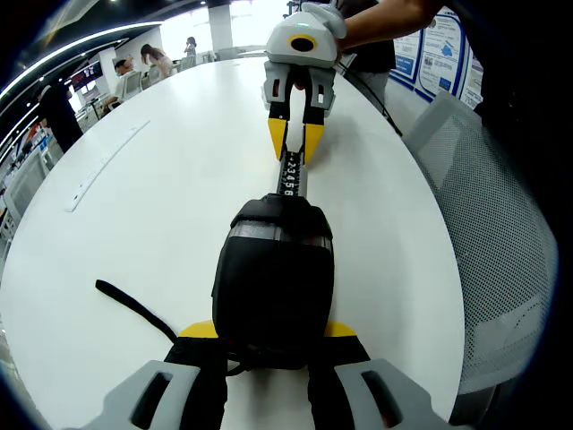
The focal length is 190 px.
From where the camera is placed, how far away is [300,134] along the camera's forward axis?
269 mm

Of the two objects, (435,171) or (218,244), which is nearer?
(218,244)

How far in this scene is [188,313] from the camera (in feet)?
0.42

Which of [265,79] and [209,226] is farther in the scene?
[265,79]

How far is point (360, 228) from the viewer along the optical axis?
175 millimetres

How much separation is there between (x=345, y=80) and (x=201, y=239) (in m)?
0.83

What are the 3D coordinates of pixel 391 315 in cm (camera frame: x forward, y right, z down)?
(12.7, 9.8, 7.6)

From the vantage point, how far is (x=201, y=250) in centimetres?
16.1

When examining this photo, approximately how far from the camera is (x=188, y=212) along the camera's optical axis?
0.18 meters

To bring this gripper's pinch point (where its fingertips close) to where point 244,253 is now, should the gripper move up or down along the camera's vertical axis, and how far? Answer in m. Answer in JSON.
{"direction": "up", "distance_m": 0.049}

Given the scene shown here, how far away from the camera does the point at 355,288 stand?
142 millimetres

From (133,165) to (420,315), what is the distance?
0.43 metres

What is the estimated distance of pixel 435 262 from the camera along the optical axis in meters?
0.15

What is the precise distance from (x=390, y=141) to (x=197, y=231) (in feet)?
1.14

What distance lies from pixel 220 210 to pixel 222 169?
0.07 metres

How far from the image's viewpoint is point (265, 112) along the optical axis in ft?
1.05

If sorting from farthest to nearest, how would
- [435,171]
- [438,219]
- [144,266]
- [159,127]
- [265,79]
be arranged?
[265,79] → [159,127] → [435,171] → [438,219] → [144,266]

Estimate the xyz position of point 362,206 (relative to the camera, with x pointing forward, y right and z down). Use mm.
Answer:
(190, 93, -22)

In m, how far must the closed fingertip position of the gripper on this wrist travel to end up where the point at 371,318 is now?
0.08

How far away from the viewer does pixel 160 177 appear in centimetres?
21.8

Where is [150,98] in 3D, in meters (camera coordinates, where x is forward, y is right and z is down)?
(0.528, -0.528, -0.542)

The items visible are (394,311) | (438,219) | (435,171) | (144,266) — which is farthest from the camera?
(435,171)

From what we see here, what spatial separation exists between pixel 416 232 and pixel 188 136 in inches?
14.41

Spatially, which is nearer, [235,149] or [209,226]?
[209,226]

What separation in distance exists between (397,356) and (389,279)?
0.233 feet

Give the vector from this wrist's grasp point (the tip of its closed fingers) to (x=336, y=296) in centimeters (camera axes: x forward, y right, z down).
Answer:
(2.4, 4.4, -0.3)

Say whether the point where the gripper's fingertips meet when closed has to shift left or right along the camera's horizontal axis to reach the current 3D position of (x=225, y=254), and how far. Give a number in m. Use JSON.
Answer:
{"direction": "left", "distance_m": 0.022}
